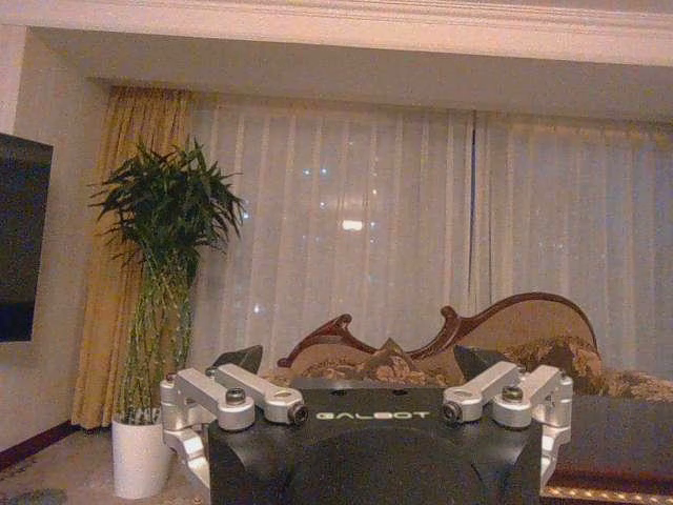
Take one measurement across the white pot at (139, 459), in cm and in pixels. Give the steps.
Physical span ≈ 25.8 cm
Opposite edges: (114, 459), (170, 459)
Span in the image = 170 − 114 = 56 px
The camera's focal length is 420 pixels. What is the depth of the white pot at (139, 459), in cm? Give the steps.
Depth = focal length × physical span / span in the image = 420 × 25.8 / 56 = 193.5 cm
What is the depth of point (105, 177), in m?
2.793
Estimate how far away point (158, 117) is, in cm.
288.5
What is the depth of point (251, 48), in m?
2.245
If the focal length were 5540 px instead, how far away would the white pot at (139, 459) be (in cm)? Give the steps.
Depth = focal length × physical span / span in the image = 5540 × 25.8 / 56 = 2552.4 cm
